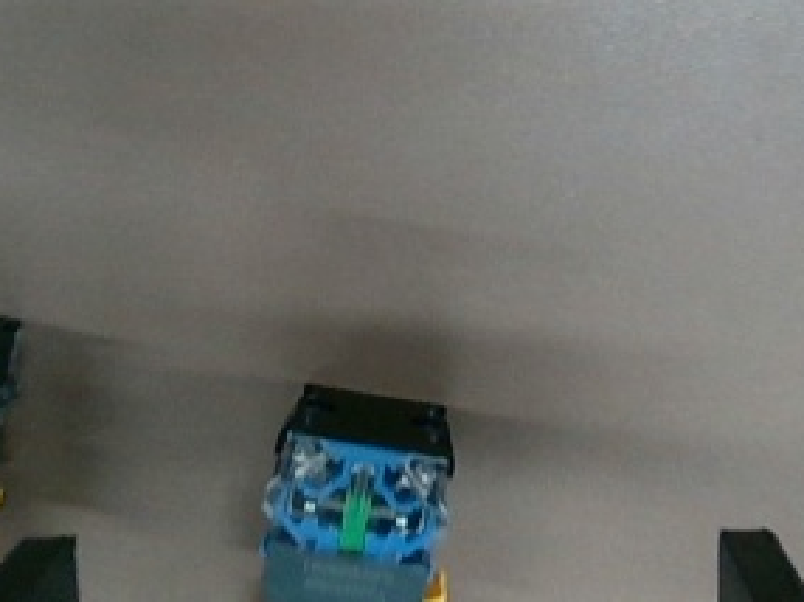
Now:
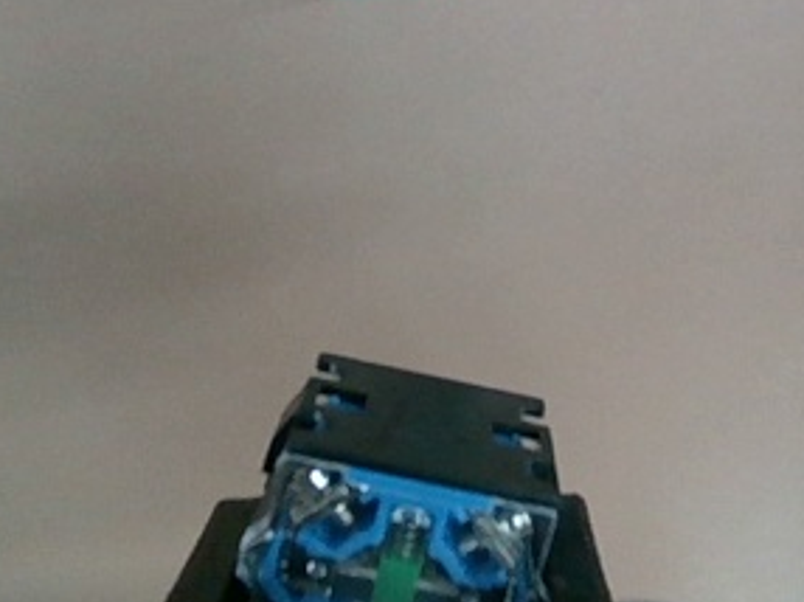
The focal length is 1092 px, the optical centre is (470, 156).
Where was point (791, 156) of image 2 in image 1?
out of view
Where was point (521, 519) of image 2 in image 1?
moved
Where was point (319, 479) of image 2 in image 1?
moved
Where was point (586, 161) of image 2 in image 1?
out of view
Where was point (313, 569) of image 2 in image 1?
moved
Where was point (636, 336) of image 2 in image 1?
out of view
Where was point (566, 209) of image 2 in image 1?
out of view
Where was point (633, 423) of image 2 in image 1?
out of view
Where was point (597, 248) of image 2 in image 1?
out of view
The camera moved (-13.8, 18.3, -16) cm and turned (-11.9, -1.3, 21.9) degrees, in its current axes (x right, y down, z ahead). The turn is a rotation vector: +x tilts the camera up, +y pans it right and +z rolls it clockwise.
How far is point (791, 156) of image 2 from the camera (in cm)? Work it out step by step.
Same point in image 1: out of view, so can't triangulate
Depth by eye ~ 47.1 cm
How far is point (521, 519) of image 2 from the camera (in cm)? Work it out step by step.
Same point in image 1: it moved, so can't triangulate
Depth by eye ~ 12.8 cm
